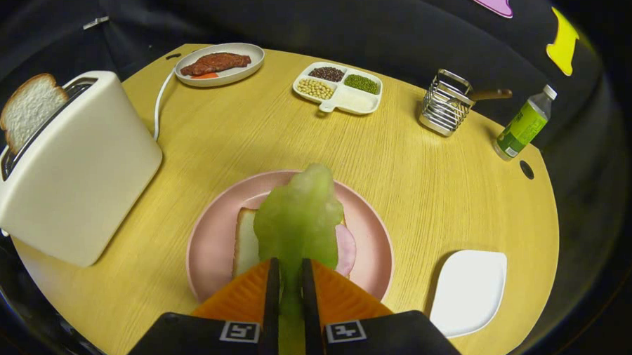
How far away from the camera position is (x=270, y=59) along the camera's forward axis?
49.5 cm

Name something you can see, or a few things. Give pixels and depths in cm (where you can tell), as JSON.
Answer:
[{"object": "cream toaster", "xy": [81, 174]}, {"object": "round wooden table", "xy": [435, 191], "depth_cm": 30.5}, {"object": "bread slice", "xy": [246, 240], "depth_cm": 20.2}, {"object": "pink plate", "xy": [214, 238], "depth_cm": 21.2}, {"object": "empty white tray", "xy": [468, 291], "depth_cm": 20.9}, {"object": "wire holder", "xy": [446, 102]}]

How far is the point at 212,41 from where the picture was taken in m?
0.56

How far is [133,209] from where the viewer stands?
0.761 feet

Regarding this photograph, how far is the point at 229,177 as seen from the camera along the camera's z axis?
28.2 centimetres

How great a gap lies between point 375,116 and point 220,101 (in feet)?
0.94

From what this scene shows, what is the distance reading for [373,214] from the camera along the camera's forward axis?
0.778 feet

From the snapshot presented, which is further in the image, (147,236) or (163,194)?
(163,194)

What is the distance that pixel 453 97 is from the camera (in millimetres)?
330

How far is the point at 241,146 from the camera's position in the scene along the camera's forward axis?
317 millimetres

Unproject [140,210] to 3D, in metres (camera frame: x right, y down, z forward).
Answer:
(-0.225, 0.051, 0.233)

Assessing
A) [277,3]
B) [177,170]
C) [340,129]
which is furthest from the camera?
[277,3]

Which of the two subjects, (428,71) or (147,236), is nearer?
(147,236)

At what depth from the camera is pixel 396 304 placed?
0.21m

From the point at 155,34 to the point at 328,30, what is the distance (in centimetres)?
63.6

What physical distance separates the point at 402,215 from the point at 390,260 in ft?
0.28

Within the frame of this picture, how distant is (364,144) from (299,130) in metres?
0.10

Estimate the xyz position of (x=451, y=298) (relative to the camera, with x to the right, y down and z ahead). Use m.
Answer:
(0.167, 0.166, 0.204)
